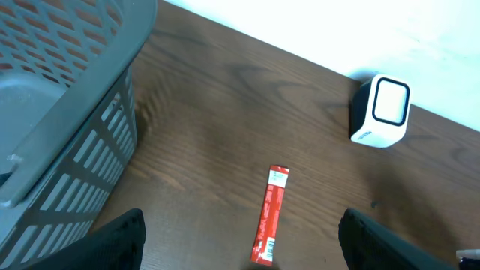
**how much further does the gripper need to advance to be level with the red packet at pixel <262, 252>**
7.4 inches

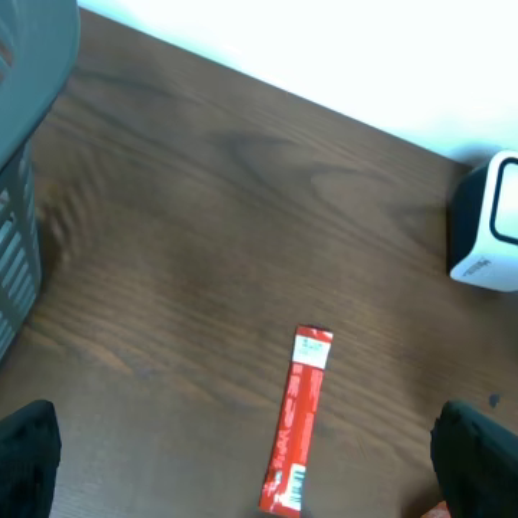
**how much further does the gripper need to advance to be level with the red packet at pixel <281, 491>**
7.4 inches

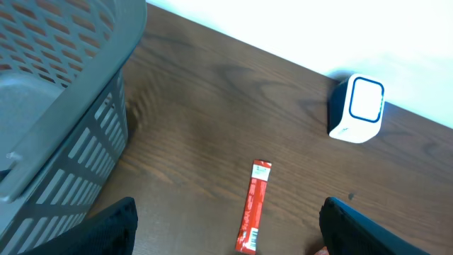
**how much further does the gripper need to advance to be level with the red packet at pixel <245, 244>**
7.2 inches

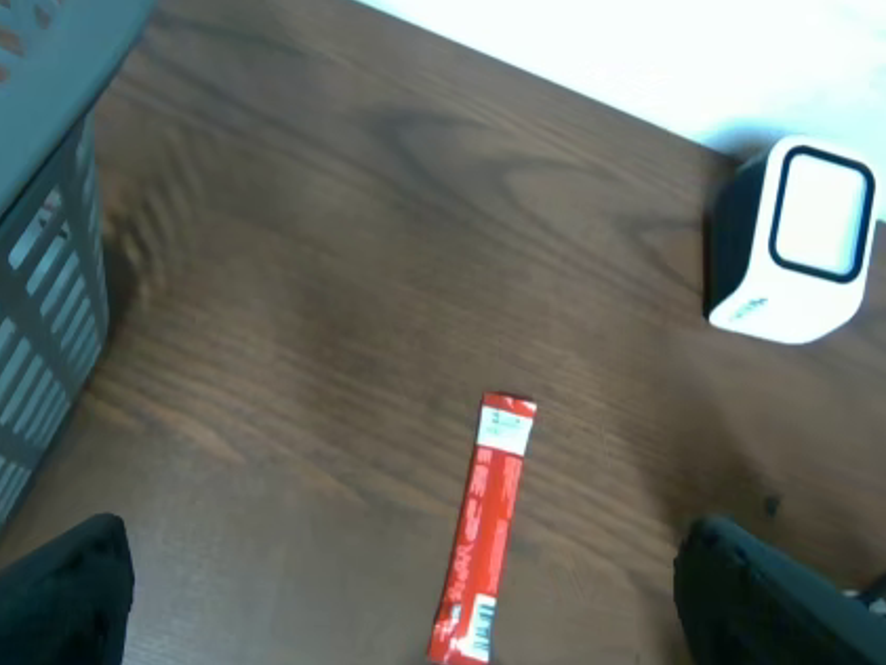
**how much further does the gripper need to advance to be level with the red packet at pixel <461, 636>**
7.4 inches

